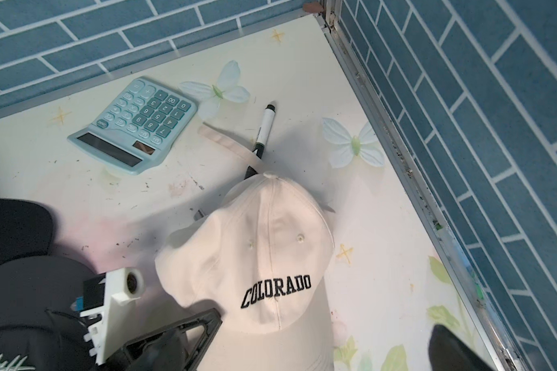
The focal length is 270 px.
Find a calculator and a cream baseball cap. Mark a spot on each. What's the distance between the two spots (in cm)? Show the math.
Calculator: pixel (131, 136), depth: about 41.3 cm
Cream baseball cap: pixel (248, 259), depth: about 28.7 cm
Offset in the image plane: about 24.4 cm
Depth offset = 41.3 - 28.7 = 12.6 cm
Straight-line distance = sqrt(offset in the image plane^2 + depth offset^2) = sqrt(24.4^2 + 12.6^2) = 27.5 cm
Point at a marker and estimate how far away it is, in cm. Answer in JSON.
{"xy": [269, 110], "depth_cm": 44.6}
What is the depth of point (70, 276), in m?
0.35
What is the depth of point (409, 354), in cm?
34.6
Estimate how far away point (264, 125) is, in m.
0.44
